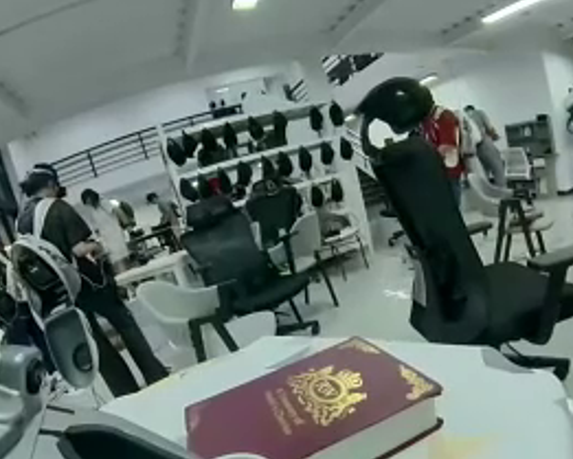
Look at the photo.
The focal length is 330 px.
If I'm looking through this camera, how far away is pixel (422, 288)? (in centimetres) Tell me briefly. About 106.2 cm from the camera.
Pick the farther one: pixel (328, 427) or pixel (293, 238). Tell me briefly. Farther: pixel (293, 238)
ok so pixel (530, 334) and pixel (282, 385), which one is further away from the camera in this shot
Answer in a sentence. The farther one is pixel (530, 334).
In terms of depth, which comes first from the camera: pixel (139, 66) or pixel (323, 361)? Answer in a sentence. Pixel (323, 361) is the nearer one.
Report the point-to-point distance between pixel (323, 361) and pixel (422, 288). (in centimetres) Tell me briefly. Around 83.4 cm, point to point.
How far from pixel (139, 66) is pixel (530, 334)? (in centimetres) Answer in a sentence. I'd say 429.1 cm.
